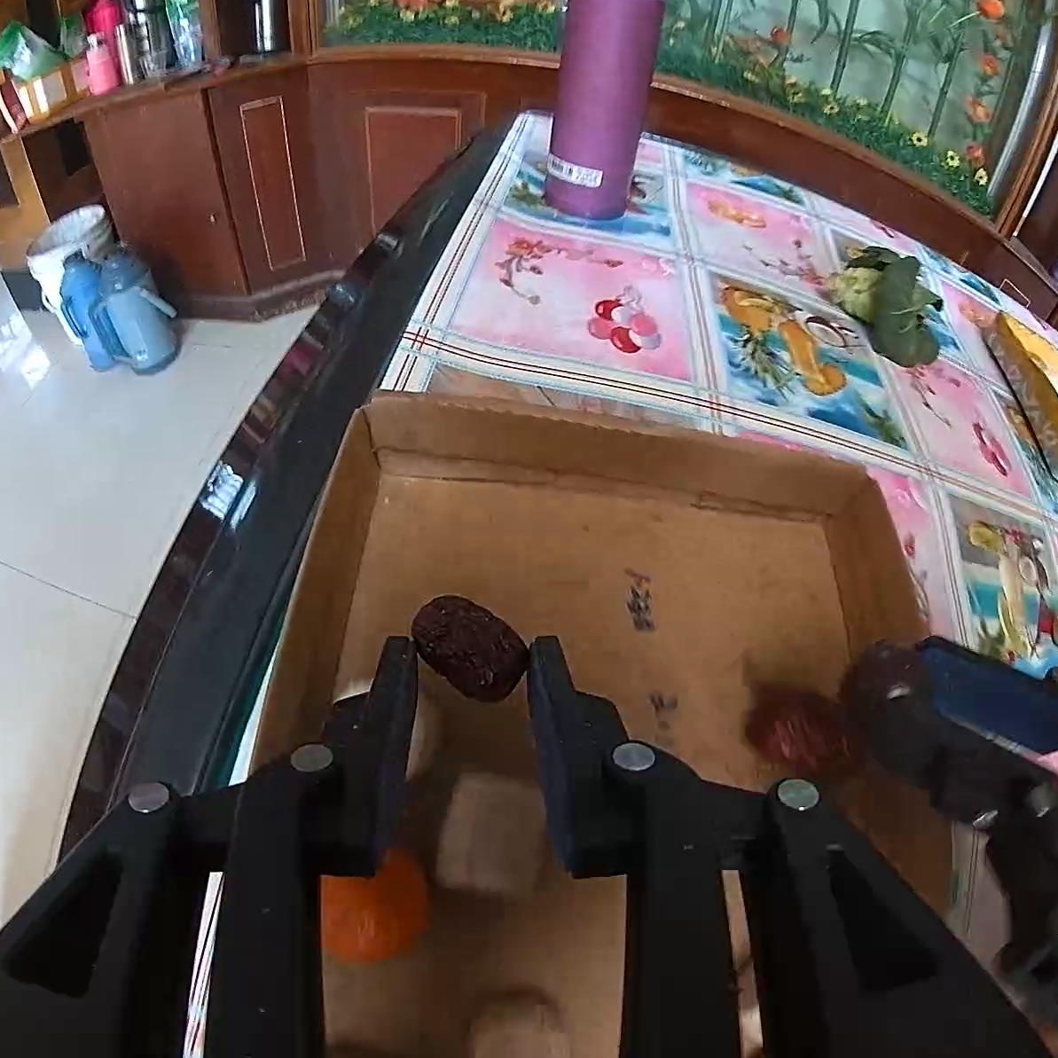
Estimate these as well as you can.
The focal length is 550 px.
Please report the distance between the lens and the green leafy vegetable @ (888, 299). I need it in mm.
About 271 mm
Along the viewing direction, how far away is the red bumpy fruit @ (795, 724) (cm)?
About 13.8 cm
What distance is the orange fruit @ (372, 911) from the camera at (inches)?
About 4.0 in
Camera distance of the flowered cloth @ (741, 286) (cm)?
About 31.4 cm
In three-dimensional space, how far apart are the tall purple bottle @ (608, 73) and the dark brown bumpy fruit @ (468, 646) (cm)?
About 34.8 cm
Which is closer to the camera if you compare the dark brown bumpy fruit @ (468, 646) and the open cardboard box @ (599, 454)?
The dark brown bumpy fruit
